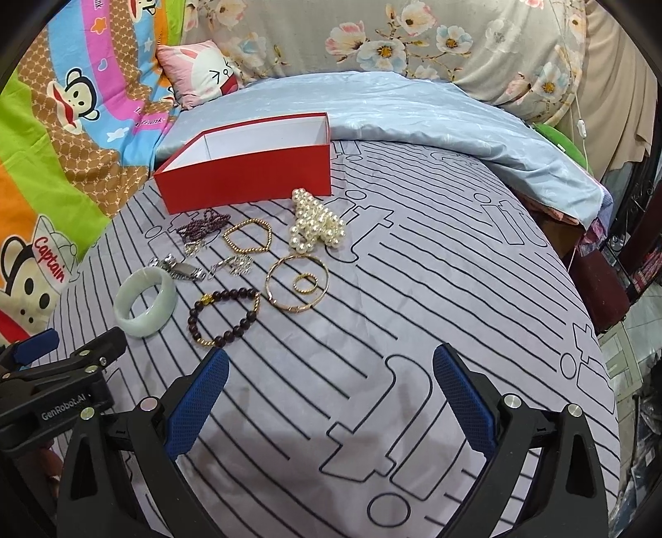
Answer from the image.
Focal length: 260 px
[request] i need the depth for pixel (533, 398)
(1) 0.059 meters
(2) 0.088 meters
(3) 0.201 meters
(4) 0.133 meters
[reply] 4
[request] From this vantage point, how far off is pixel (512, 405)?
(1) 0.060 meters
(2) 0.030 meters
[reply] 1
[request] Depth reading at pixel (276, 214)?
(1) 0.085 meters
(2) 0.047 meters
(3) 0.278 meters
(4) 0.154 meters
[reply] 3
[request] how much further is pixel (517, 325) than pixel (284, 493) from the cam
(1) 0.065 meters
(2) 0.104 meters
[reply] 1
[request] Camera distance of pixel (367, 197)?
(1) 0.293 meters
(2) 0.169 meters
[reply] 1
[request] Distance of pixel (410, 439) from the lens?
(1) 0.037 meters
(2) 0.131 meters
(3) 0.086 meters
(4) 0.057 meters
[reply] 2
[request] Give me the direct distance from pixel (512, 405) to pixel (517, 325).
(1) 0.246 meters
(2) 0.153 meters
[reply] 2
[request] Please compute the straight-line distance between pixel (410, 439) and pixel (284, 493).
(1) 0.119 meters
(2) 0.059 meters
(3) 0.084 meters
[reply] 3
